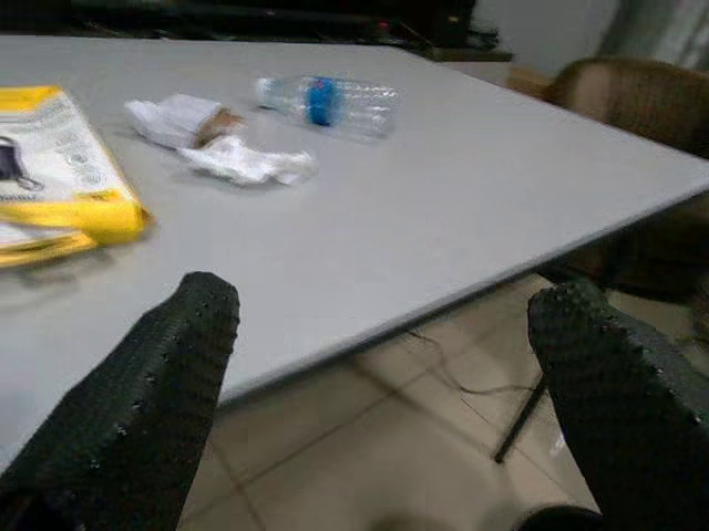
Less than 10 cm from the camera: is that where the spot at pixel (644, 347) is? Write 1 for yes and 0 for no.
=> 1
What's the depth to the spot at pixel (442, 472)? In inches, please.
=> The spot at pixel (442, 472) sits about 35.4 in away.
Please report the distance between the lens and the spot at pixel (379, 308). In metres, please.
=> 0.258 m.
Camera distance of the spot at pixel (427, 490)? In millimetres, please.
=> I'd estimate 867 mm.
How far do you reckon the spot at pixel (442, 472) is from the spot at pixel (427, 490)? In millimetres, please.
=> Roughly 52 mm in a straight line.
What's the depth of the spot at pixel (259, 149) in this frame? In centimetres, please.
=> It's about 41.7 cm away.
